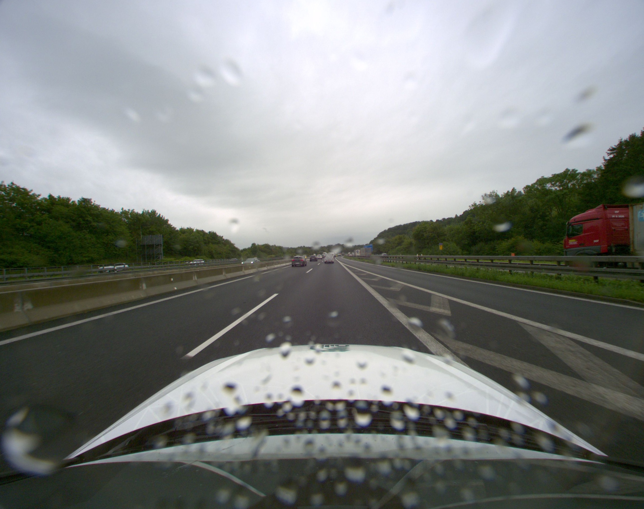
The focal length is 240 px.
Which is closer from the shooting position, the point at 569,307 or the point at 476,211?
the point at 569,307

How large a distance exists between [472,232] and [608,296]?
69.1m

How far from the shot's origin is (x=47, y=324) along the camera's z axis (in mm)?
5887

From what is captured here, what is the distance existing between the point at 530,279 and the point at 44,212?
217 ft

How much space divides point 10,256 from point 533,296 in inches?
2203

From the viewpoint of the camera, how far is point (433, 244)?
58.6 metres

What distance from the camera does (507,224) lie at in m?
58.0

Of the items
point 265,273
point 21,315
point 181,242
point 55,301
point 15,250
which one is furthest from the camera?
point 181,242

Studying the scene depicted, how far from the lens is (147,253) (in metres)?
55.9

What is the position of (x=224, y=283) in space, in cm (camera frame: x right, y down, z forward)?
(-581, 172, 1373)

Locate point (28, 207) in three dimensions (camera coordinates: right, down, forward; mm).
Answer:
(-46879, -7014, 37930)

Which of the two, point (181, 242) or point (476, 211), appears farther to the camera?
point (181, 242)

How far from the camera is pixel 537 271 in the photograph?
11215mm

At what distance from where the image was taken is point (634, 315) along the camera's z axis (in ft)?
18.6

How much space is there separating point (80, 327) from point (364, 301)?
277 inches

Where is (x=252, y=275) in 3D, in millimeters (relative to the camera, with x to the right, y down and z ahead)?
(-5797, 1764, 18787)

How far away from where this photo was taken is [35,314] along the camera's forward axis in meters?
5.79

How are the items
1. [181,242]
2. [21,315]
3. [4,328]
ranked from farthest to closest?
1. [181,242]
2. [21,315]
3. [4,328]

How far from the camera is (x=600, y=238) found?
46.1 ft

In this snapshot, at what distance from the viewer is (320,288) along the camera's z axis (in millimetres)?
10843

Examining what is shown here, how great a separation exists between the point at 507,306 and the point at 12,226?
198 ft

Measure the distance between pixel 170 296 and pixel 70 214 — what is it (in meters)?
53.1

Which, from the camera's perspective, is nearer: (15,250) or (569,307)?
(569,307)
